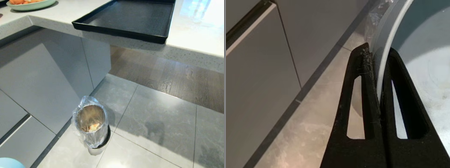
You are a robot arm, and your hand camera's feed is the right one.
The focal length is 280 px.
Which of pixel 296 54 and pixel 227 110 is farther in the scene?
pixel 296 54

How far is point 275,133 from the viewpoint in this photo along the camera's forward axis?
2.661 ft

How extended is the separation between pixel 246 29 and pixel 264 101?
0.660 ft

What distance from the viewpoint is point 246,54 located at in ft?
1.56

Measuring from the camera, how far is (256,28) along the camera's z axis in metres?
0.47

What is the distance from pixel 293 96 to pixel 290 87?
4.6 centimetres

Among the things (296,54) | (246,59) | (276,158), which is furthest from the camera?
(276,158)

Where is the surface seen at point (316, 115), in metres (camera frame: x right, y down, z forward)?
(-0.063, 0.092, 0.839)

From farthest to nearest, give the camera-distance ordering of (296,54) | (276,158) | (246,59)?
(276,158)
(296,54)
(246,59)

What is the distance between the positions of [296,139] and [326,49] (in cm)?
26.8

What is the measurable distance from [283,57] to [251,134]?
183 mm

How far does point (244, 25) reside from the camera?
44.3cm

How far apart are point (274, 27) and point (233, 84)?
12.5 centimetres

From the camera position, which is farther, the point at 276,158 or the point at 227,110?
the point at 276,158

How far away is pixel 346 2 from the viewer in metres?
0.76

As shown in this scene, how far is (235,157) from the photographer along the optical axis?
607mm

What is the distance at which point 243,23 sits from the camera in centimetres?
43.9

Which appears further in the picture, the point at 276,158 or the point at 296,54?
the point at 276,158

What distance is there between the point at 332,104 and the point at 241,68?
408 mm

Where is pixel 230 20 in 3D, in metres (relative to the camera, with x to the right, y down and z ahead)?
(-0.156, -0.093, 0.405)

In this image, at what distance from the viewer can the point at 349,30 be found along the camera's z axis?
0.98 meters

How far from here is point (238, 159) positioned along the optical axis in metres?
0.62

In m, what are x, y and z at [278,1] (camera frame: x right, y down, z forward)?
(-0.104, -0.144, 0.483)
